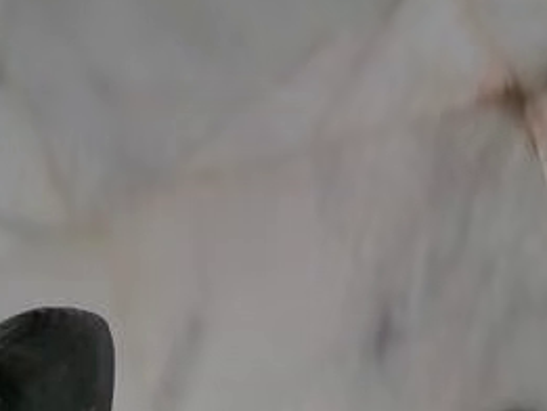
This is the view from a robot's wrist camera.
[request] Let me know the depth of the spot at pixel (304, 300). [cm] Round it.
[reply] 70 centimetres
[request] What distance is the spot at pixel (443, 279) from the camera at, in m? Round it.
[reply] 0.67 metres
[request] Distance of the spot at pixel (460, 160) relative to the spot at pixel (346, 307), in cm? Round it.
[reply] 15 centimetres
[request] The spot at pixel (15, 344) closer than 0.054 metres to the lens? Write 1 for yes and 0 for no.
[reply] 0
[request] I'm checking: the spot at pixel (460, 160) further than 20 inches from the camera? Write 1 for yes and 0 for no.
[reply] 1
